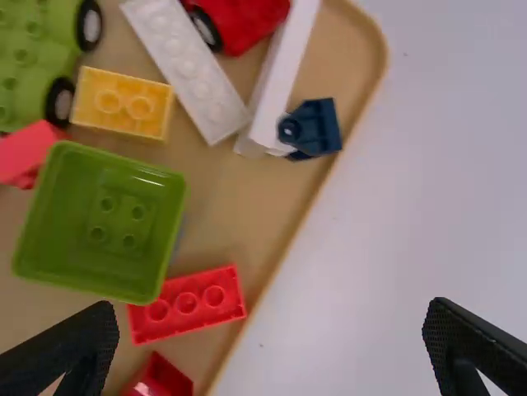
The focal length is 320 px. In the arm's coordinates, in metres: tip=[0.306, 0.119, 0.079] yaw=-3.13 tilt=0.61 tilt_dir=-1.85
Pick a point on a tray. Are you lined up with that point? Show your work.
Tray: pixel (226, 190)
Where the gripper would land if lowered vertically: (239, 280)
Error right in the image: about -0.007 m
Error up in the image: about 0.056 m
Image right, in the arm's axes = (cos(yaw), sin(yaw)) = (cos(-3.13), sin(-3.13)) = (-1.000, -0.012)
Image up, in the arm's axes = (-sin(yaw), cos(yaw)) = (0.012, -1.000)
Move = error right * image right + error up * image up = -0.007 * (-1.000, -0.012) + 0.056 * (0.012, -1.000) = (0.008, -0.056) m
Target = tip + move = (0.306, 0.119) + (0.008, -0.056) = (0.314, 0.063) m
Distance to move = sqrt(0.008^2 + (-0.056)^2) = 0.057 m
Lined up (within 0.02 m)? 0.057 >= 0.02, so no
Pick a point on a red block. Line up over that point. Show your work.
Red block: pixel (188, 304)
Where the gripper would land if lowered vertically: (239, 280)
Error right in the image: about -0.030 m
Error up in the image: about -0.013 m
Image right, in the arm's axes = (cos(yaw), sin(yaw)) = (cos(-3.13), sin(-3.13)) = (-1.000, -0.012)
Image up, in the arm's axes = (-sin(yaw), cos(yaw)) = (0.012, -1.000)
Move = error right * image right + error up * image up = -0.030 * (-1.000, -0.012) + (-0.013) * (0.012, -1.000) = (0.030, 0.013) m
Target = tip + move = (0.306, 0.119) + (0.030, 0.013) = (0.336, 0.132) m
Distance to move = sqrt(0.030^2 + 0.013^2) = 0.033 m
Lined up already (within 0.02 m)? 0.033 >= 0.02, so no
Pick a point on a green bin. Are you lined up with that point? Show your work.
Green bin: pixel (99, 223)
Where the gripper would land if lowered vertically: (239, 280)
Error right in the image: about -0.073 m
Error up in the image: about 0.033 m
Image right, in the arm's axes = (cos(yaw), sin(yaw)) = (cos(-3.13), sin(-3.13)) = (-1.000, -0.012)
Image up, in the arm's axes = (-sin(yaw), cos(yaw)) = (0.012, -1.000)
Move = error right * image right + error up * image up = -0.073 * (-1.000, -0.012) + 0.033 * (0.012, -1.000) = (0.073, -0.032) m
Target = tip + move = (0.306, 0.119) + (0.073, -0.032) = (0.379, 0.087) m
Distance to move = sqrt(0.073^2 + (-0.032)^2) = 0.080 m
Lined up (within 0.02 m)? 0.080 >= 0.02, so no
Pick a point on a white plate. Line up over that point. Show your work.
White plate: pixel (188, 68)
Where the gripper would land if lowered vertically: (239, 280)
Error right in the image: about -0.033 m
Error up in the image: about 0.126 m
Image right, in the arm's axes = (cos(yaw), sin(yaw)) = (cos(-3.13), sin(-3.13)) = (-1.000, -0.012)
Image up, in the arm's axes = (-sin(yaw), cos(yaw)) = (0.012, -1.000)
Move = error right * image right + error up * image up = -0.033 * (-1.000, -0.012) + 0.126 * (0.012, -1.000) = (0.035, -0.126) m
Target = tip + move = (0.306, 0.119) + (0.035, -0.126) = (0.341, -0.007) m
Distance to move = sqrt(0.035^2 + (-0.126)^2) = 0.131 m
Lined up already (within 0.02 m)? 0.131 >= 0.02, so no
